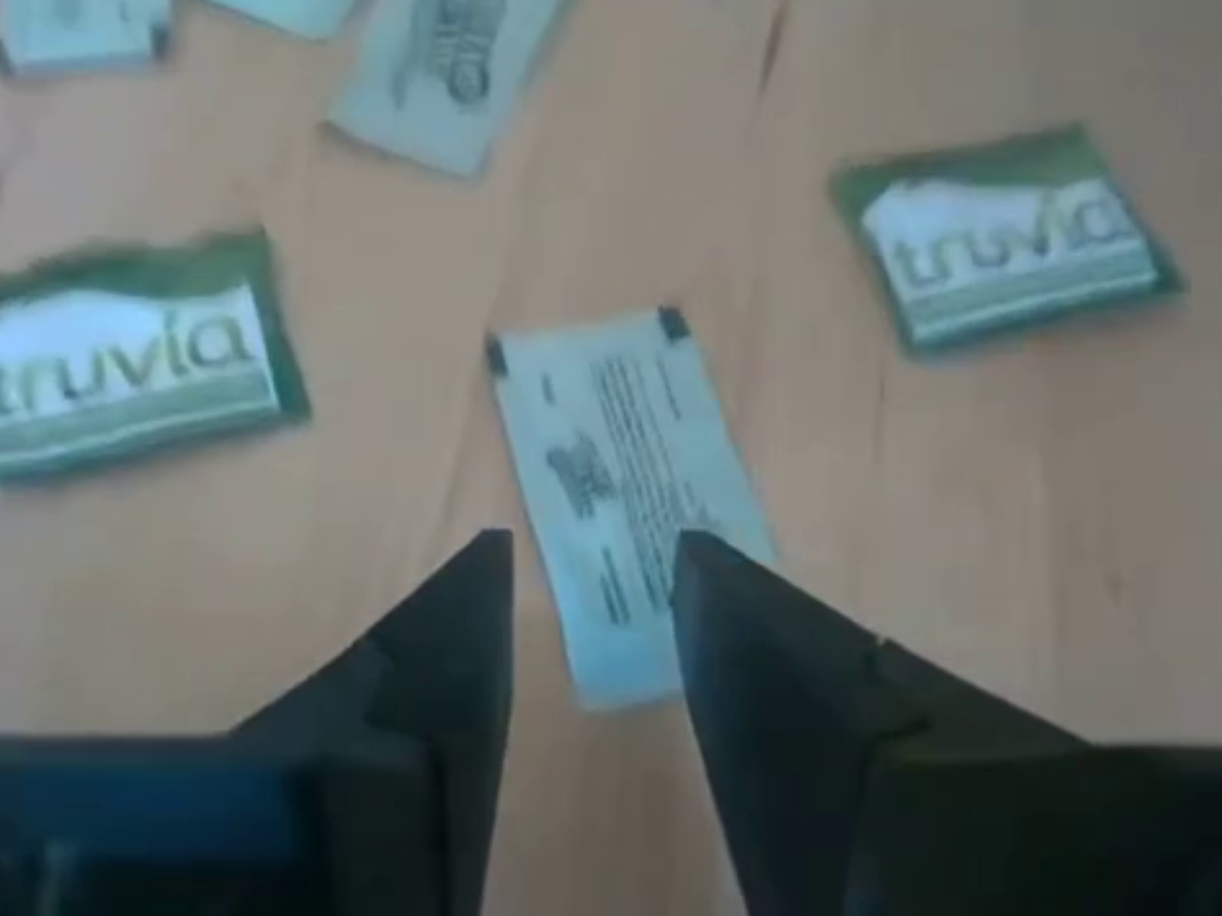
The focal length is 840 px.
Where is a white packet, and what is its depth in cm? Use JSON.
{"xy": [614, 514], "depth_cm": 12.8}
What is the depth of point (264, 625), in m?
0.121
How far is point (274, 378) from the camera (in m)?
0.135
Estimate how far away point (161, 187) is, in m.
0.151
